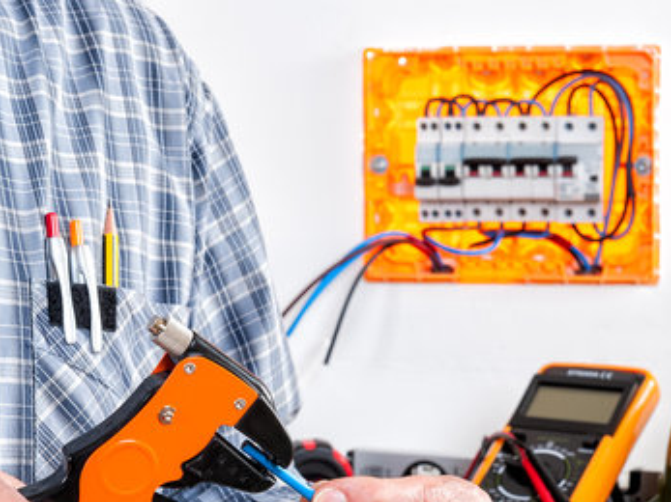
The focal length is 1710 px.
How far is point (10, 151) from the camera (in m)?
1.155
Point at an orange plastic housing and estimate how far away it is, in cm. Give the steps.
Position in the image: (488, 82)
Endpoints: (364, 128), (654, 190)
Apparent size = √((654 − 364)² + (190 − 128)²) = 297 px
Physical size ≈ 28.0 cm
Distance = focal length × physical size / apparent size = 1710 × 28.0 / 297 = 161.2 cm
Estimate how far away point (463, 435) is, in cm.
163.9
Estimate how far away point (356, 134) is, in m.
1.635
